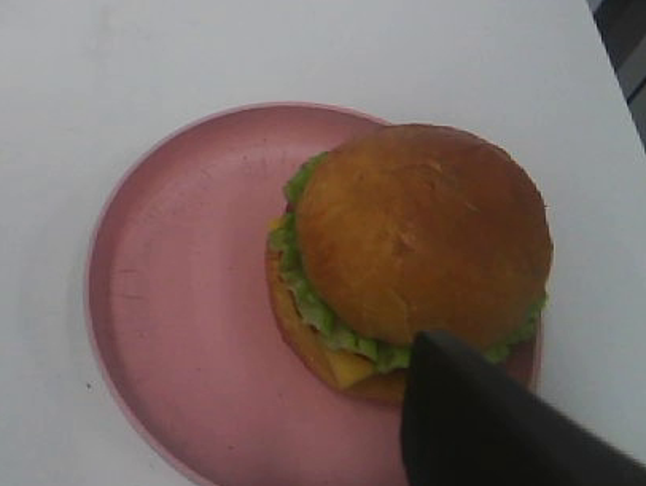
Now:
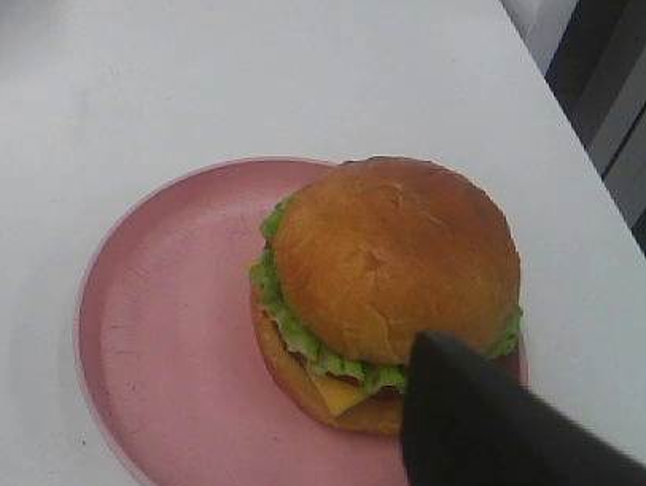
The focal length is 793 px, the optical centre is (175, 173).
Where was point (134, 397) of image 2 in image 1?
[142, 346]
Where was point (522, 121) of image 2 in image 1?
[567, 73]
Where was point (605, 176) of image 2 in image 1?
[636, 105]
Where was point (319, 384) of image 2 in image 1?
[329, 356]
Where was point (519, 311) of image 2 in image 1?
[544, 297]
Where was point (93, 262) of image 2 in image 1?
[107, 205]
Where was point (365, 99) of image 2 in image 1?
[402, 37]
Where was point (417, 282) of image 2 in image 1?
[444, 272]
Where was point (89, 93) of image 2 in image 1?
[111, 10]
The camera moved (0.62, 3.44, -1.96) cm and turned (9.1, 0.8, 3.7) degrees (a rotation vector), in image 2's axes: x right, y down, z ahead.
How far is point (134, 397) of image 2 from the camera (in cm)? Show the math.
Same point in image 1: (142, 346)
Lens distortion: small
Without the rotation = (142, 346) rotated by (-9.1, -0.8, -3.7) degrees = (145, 486)
Disparity in y = 486 - 397 = 89 px
Pixels from centre = 486 - 173 = 313 px
Depth = (focal length · move down - pixels from centre · move ahead) / disparity = (793 · 3.44 - 313 · (-1.96)) / 89 = (2727.92 - (-613.48)) / 89 = 3341.4 / 89 = 37.5 cm
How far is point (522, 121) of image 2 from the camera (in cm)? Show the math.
Same point in image 1: (567, 73)
Lens distortion: small
Without the rotation = (567, 73) rotated by (-9.1, -0.8, -3.7) degrees = (546, 175)
Disparity in y = 175 - 121 = 54 px
Pixels from centre = 175 - 173 = 2 px
Depth = (focal length · move down - pixels from centre · move ahead) / disparity = (793 · 3.44 - 2 · (-1.96)) / 54 = (2727.92 - (-3.92)) / 54 = 2731.84 / 54 = 50.6 cm
